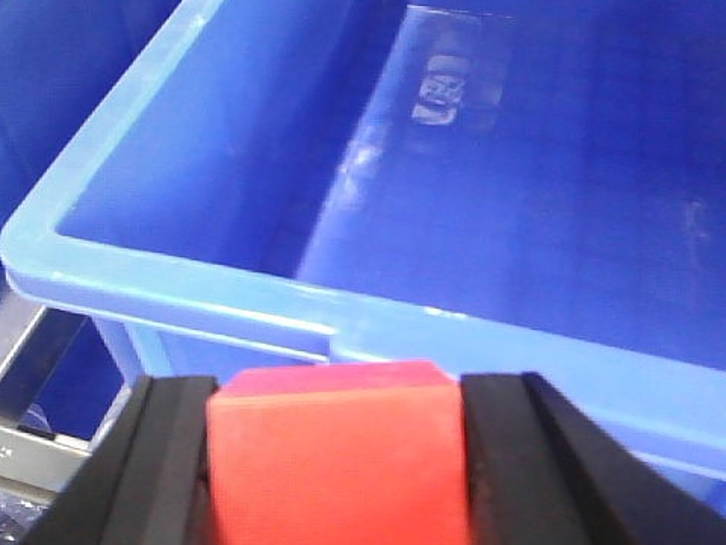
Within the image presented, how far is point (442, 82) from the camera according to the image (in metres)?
0.565

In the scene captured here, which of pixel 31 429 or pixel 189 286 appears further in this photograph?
pixel 31 429

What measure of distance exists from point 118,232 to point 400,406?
21.3cm

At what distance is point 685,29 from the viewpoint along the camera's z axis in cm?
59.1

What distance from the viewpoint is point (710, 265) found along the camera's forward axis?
447 millimetres

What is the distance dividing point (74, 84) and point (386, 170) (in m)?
0.207

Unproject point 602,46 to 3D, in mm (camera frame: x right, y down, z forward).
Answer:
(189, -179, 591)

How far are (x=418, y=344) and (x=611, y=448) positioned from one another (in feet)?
0.420

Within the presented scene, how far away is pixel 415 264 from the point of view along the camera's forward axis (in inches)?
17.67

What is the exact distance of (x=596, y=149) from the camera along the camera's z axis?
0.514m

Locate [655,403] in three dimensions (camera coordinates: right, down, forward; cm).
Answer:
(7.7, 3.4, 20.6)

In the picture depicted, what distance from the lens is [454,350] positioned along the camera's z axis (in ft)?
0.707

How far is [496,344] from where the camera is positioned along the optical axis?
0.712ft

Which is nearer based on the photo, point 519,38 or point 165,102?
point 165,102

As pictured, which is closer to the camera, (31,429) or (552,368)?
(552,368)

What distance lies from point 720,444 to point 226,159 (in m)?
0.255

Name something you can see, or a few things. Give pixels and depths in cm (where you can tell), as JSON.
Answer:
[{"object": "large empty blue bin", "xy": [306, 283]}, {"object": "red cube", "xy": [338, 491], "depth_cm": 9.6}]

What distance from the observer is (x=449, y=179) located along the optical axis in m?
0.497
